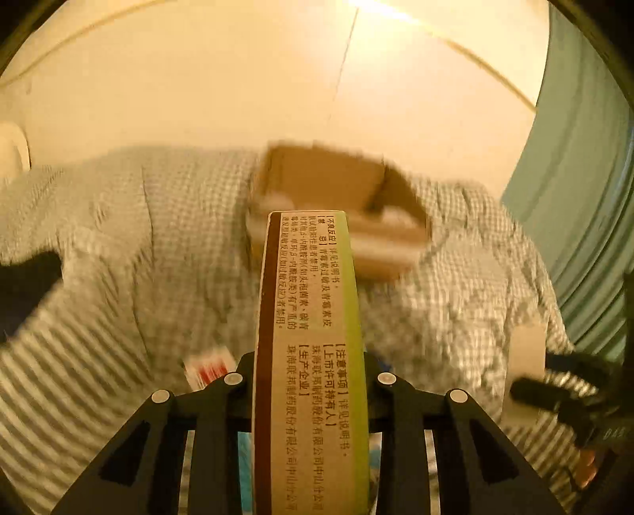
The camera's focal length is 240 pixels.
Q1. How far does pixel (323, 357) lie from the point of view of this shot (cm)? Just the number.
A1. 7.3

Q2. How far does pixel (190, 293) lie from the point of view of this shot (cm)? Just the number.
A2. 33.6

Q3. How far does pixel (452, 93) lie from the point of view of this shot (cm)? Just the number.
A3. 44.5

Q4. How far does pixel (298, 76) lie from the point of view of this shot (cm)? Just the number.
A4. 42.1

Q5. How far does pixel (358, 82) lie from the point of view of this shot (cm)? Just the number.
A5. 44.1

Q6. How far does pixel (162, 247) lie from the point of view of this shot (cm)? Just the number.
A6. 37.8

